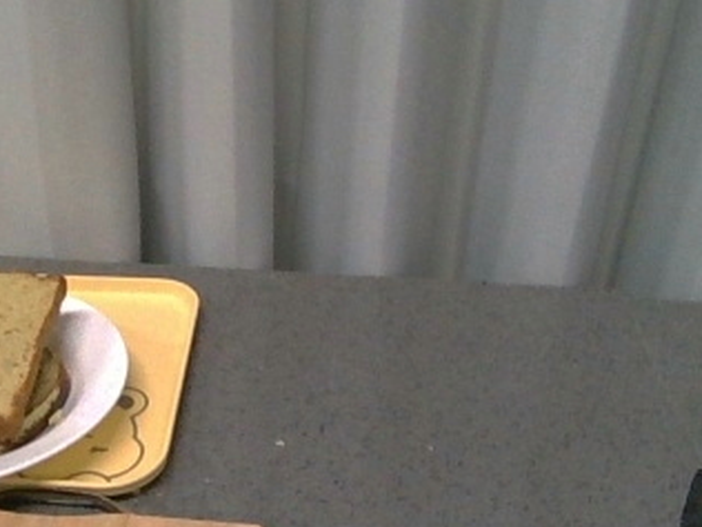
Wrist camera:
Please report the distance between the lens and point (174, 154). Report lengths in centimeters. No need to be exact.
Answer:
68 centimeters.
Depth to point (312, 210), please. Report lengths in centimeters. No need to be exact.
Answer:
73 centimeters.
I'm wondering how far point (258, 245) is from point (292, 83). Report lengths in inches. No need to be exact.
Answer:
5 inches.
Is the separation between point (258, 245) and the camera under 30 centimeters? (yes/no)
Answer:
No.
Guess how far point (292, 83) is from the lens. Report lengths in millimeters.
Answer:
676 millimeters.
